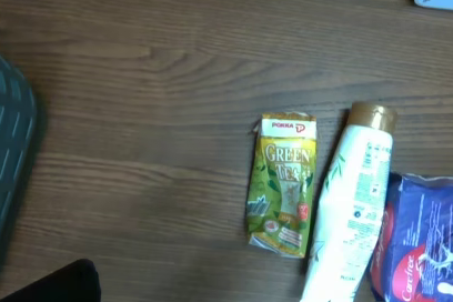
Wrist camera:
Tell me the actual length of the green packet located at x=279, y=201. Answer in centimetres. 12.8 centimeters
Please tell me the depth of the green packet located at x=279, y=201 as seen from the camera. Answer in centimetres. 34.6 centimeters
